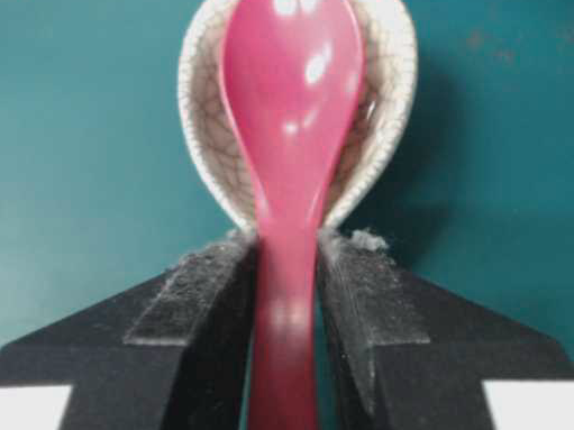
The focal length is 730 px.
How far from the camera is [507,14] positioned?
22.3 cm

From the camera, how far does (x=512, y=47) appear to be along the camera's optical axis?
0.709 ft

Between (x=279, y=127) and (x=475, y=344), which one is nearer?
(x=475, y=344)

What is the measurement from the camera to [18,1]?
0.828 ft

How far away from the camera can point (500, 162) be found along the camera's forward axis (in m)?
0.197

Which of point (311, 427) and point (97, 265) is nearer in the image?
point (311, 427)

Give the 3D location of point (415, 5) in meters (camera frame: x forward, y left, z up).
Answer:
(0.229, -0.040, 0.066)

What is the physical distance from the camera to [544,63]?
0.212 metres

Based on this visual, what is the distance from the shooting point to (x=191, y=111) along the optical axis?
18.3 centimetres

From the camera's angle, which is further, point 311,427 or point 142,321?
point 311,427

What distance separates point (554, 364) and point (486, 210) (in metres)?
0.115

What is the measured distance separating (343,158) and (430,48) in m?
0.060

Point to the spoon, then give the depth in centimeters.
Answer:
(287,83), 18.8 centimeters

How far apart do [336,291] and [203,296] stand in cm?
3.1

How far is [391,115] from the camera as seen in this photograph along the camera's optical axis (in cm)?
17.7

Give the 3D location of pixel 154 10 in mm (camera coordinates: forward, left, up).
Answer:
(242, 44, 67)

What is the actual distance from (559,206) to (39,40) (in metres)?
0.170

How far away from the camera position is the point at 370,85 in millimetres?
189
